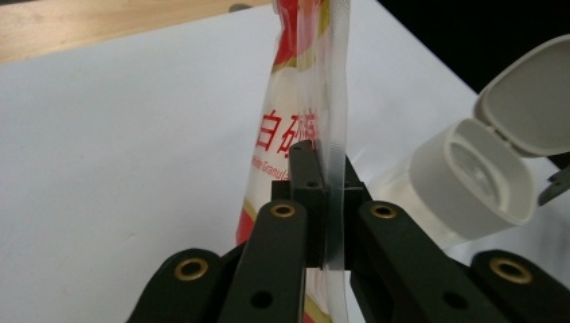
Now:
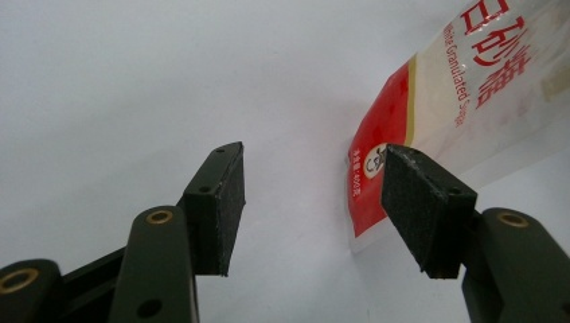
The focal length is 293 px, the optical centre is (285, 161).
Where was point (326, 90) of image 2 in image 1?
hidden
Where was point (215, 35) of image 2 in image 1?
[39, 230]
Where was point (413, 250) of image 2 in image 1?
on the gripper
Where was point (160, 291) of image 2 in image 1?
on the gripper
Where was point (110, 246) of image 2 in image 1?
out of view
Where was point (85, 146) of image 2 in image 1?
out of view
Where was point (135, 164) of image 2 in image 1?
out of view
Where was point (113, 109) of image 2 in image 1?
out of view
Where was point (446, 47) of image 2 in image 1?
moved
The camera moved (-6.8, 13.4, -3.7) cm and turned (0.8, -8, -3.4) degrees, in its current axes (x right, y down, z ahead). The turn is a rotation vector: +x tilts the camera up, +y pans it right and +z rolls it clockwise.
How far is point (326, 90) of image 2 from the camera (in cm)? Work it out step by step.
Match in image 1: hidden, so can't triangulate
Depth ≈ 23.3 cm
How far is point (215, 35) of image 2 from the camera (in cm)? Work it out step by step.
Match in image 1: (39, 230)
Lens distortion: small
Corrected for the turn = (39, 230) rotated by (-0.8, 8, 3.4) degrees = (98, 215)
Parallax in y = 215 − 35 = 180 px
Pixels from centre = 215 − 161 = 54 px
Depth = (focal length × move down − pixels from centre × move ahead) ÷ parallax = (293 × 13.4 − 54 × (-3.7)) ÷ 180 = (3926.2 − (-199.8)) ÷ 180 = 4126 ÷ 180 = 22.9 cm
